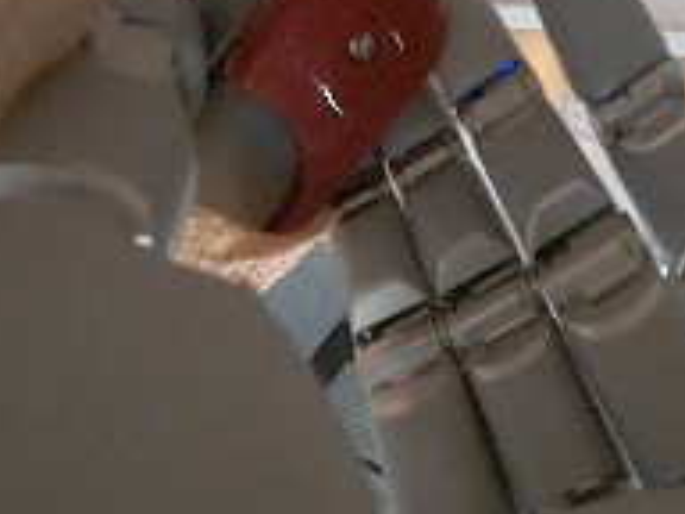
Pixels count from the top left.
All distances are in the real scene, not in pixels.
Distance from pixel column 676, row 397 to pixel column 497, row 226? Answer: 1.4 inches
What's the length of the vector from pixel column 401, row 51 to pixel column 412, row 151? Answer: 0.6 inches
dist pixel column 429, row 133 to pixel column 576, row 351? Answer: 1.6 inches
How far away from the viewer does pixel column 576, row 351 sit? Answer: 4.2 inches
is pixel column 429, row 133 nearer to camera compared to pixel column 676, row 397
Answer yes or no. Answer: no
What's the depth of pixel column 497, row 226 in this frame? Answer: 4.7 inches
